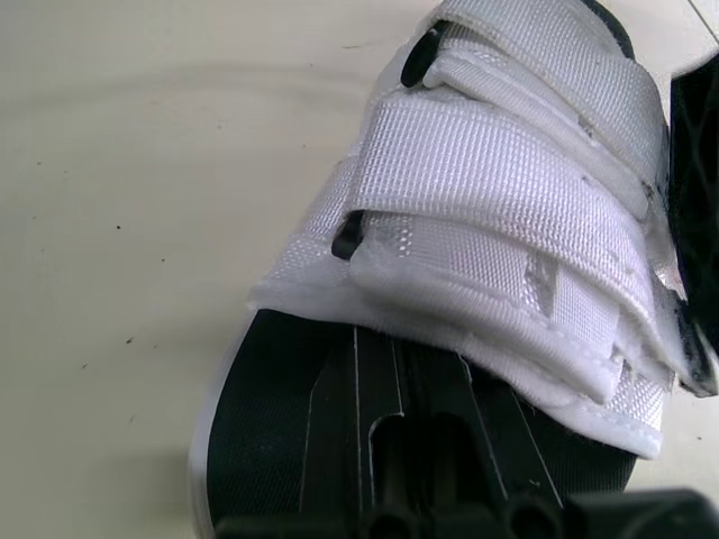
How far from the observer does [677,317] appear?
8.1cm

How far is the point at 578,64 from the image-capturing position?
84 mm

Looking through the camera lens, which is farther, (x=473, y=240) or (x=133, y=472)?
(x=133, y=472)

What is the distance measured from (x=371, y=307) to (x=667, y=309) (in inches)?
2.15

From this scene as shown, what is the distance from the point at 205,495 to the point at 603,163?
0.336 ft

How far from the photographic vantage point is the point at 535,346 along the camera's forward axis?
0.07 metres

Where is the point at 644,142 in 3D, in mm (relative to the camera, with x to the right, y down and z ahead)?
(54, -25, 83)

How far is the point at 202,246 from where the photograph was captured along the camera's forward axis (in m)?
0.12

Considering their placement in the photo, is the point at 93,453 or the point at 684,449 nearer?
the point at 93,453

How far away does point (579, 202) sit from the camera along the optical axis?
0.08 metres

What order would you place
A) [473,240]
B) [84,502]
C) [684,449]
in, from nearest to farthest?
[473,240], [84,502], [684,449]

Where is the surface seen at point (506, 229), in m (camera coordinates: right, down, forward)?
(0.023, -0.007, 0.069)

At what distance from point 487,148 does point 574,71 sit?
1.02 inches

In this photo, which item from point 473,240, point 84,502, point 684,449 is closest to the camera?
point 473,240

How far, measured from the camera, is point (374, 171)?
2.91 inches

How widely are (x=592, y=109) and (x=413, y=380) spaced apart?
6.3cm

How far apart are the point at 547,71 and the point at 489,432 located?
0.07 meters

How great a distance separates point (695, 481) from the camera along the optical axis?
0.406 feet

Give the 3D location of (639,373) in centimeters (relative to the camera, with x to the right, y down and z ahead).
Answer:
(5.0, 1.8, 7.9)

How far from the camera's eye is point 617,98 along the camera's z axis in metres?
0.08

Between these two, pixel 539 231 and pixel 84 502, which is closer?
pixel 539 231

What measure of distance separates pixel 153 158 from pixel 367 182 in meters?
0.09

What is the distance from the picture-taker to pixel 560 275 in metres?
0.07
